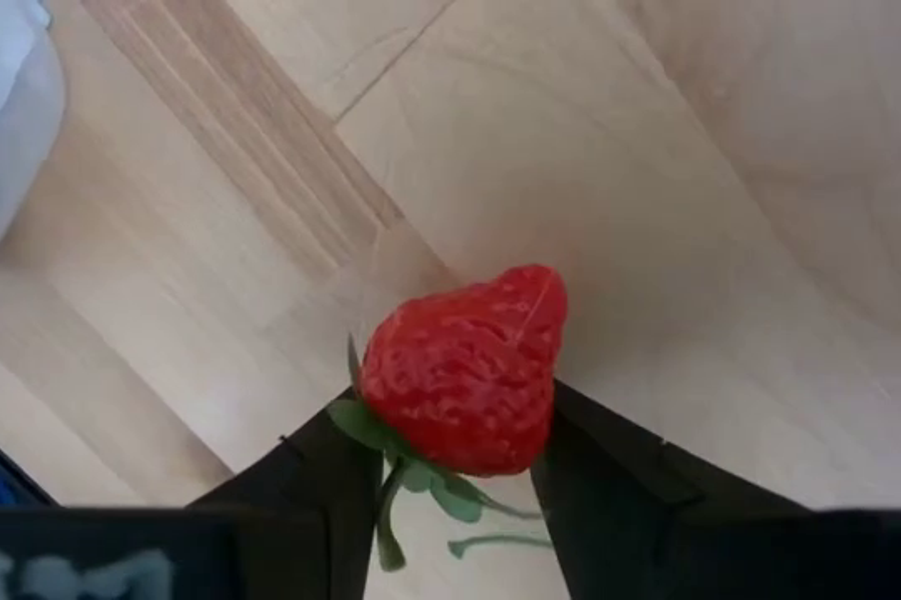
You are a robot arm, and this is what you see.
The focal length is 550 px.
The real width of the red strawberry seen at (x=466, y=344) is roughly 2.8 cm.
